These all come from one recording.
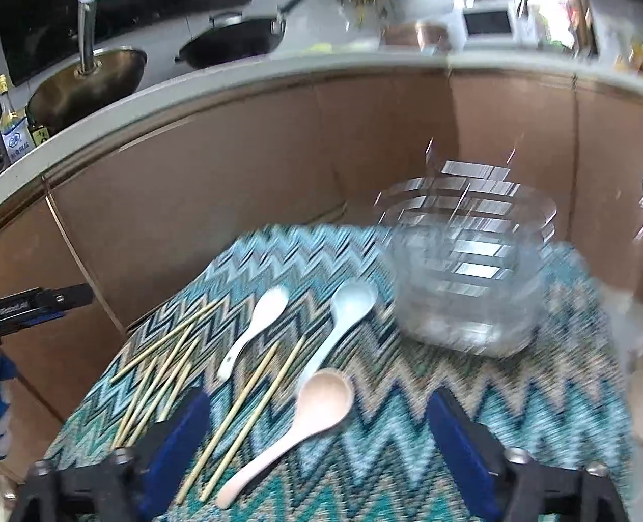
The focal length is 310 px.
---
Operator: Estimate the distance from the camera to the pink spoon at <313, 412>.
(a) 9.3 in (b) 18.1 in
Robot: a
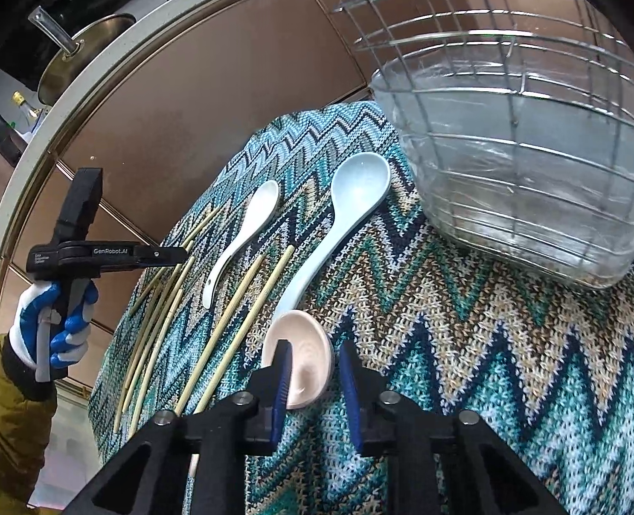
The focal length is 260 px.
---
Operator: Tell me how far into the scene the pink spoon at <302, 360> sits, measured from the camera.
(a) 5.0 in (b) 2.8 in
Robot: a
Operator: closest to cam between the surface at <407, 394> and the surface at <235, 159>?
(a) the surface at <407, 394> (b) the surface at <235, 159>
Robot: a
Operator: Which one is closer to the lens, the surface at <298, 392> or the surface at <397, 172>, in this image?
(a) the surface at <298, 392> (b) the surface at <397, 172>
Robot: a
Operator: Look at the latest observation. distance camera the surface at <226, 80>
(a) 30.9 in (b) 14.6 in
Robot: b
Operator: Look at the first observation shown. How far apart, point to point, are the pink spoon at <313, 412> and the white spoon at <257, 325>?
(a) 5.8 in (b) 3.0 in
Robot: a
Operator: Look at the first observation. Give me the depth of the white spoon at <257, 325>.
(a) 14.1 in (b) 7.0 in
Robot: a
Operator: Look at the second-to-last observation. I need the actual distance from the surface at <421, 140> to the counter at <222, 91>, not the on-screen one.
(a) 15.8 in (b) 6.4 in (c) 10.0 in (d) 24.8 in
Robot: d
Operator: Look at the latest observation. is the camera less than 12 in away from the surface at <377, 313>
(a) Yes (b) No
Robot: a
